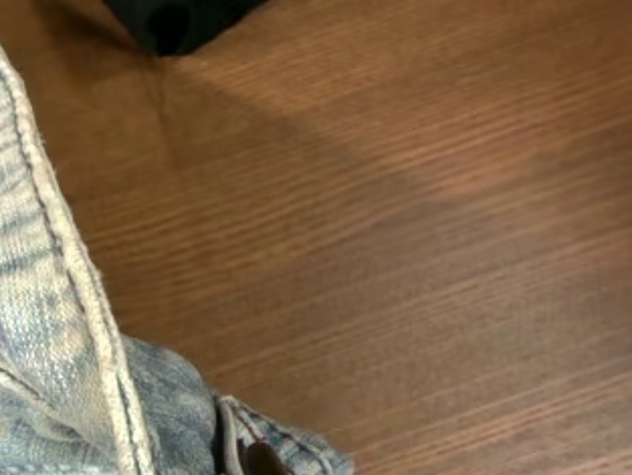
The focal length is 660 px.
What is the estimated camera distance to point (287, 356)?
0.24m

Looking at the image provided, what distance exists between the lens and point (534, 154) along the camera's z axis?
0.888ft

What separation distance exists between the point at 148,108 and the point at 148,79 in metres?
0.01

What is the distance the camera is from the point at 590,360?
0.26m

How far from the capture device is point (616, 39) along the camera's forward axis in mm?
286

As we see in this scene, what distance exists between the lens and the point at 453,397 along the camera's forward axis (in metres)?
0.25

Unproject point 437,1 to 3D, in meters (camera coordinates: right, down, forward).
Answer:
(0.047, -0.095, 0.273)

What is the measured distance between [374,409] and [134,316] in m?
0.09

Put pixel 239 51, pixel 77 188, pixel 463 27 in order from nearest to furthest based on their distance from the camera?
1. pixel 77 188
2. pixel 239 51
3. pixel 463 27

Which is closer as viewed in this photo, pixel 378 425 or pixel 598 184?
pixel 378 425

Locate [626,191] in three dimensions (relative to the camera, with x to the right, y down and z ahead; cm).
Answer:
(11.9, -1.8, 27.6)

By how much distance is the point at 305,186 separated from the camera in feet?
0.82

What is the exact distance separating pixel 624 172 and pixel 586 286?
0.159ft

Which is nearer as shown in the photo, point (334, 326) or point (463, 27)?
point (334, 326)

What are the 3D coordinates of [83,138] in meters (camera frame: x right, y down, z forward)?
(-0.087, -0.037, 0.235)

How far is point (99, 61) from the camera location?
9.48 inches

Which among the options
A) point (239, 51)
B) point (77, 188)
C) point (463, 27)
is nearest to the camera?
point (77, 188)

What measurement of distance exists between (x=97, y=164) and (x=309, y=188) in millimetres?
80

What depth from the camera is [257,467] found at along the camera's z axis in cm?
8.1

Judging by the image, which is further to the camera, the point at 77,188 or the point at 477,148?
the point at 477,148

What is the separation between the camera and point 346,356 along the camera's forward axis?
243 mm

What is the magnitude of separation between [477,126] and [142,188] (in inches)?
5.21

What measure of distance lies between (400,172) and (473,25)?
0.07m
